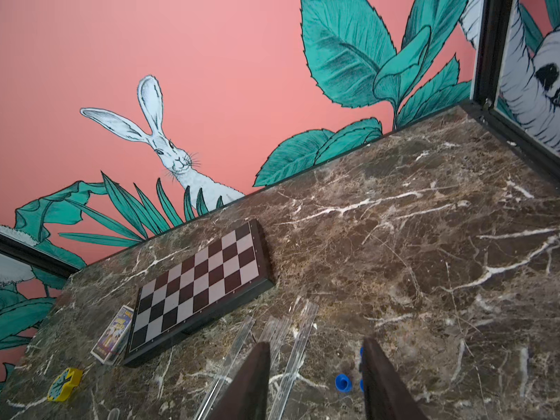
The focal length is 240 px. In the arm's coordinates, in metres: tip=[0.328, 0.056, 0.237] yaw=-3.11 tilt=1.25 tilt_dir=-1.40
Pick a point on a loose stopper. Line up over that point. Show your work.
Loose stopper: pixel (343, 382)
Spot straight below the gripper: (394, 414)
Offset right in the image ≈ -0.050 m
Offset up in the image ≈ 0.028 m
Image right, in the arm's axes = (cos(yaw), sin(yaw)) = (cos(-3.11), sin(-3.11)) = (-1.000, -0.032)
Image up, in the arm's axes = (-sin(yaw), cos(yaw)) = (0.032, -1.000)
Move = offset right * image right + offset up * image up = -0.050 * (-1.000, -0.032) + 0.028 * (0.032, -1.000) = (0.051, -0.026) m
Target = tip + move = (0.328, 0.056) + (0.051, -0.026) = (0.379, 0.030) m
Length of the move = sqrt(0.051^2 + (-0.026)^2) = 0.057 m
Lined up before moving (within 0.02 m)? 0.057 >= 0.02, so no
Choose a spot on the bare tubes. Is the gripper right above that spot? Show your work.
Bare tubes: pixel (296, 349)
Spot straight below the gripper: (394, 414)
Offset right in the image ≈ -0.118 m
Offset up in the image ≈ 0.069 m
Image right, in the arm's axes = (cos(yaw), sin(yaw)) = (cos(-3.11), sin(-3.11)) = (-1.000, -0.032)
Image up, in the arm's axes = (-sin(yaw), cos(yaw)) = (0.032, -1.000)
Move = offset right * image right + offset up * image up = -0.118 * (-1.000, -0.032) + 0.069 * (0.032, -1.000) = (0.120, -0.065) m
Target = tip + move = (0.328, 0.056) + (0.120, -0.065) = (0.448, -0.009) m
Length of the move = sqrt(0.120^2 + (-0.065)^2) = 0.136 m
Lined up (within 0.02 m)? 0.136 >= 0.02, so no
